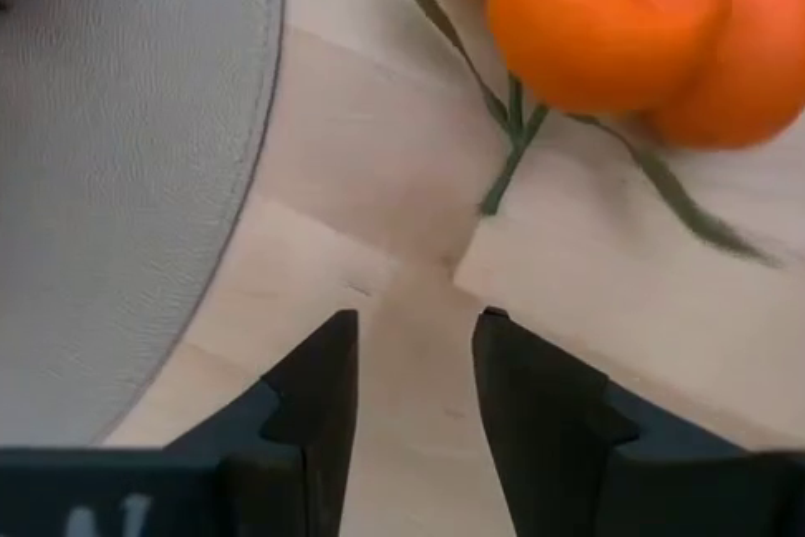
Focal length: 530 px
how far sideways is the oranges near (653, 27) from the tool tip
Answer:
Close to 3.8 centimetres to the right.
